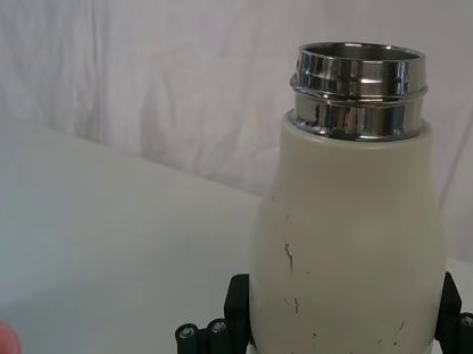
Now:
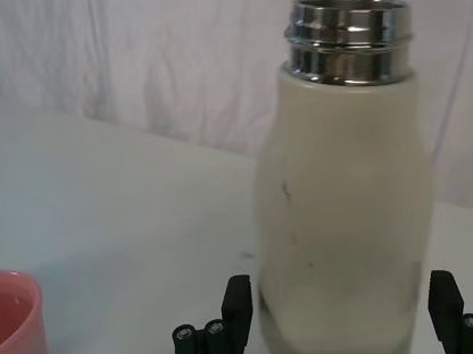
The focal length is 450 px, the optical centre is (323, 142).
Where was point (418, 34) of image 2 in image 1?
[432, 83]
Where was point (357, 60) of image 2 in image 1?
moved
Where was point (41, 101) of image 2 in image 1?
[31, 115]
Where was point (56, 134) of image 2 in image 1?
[44, 152]
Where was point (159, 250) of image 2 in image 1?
[147, 290]
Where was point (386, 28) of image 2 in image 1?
moved
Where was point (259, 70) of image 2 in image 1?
[263, 104]
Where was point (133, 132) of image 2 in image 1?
[126, 156]
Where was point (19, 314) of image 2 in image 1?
out of view
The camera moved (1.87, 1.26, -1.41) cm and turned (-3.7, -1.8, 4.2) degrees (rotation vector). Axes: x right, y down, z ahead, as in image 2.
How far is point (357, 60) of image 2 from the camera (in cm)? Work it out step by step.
Same point in image 1: it moved, so can't triangulate
Depth by eye ≈ 13.2 cm
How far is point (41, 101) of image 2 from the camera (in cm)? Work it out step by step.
Same point in image 1: (31, 115)
Lens distortion: small
Corrected for the turn = (31, 115) rotated by (3.7, 1.8, -4.2) degrees = (47, 107)
Parallax in x = 47 − 41 = 6 px, too small to triangulate
Depth by eye ≈ 77.1 cm
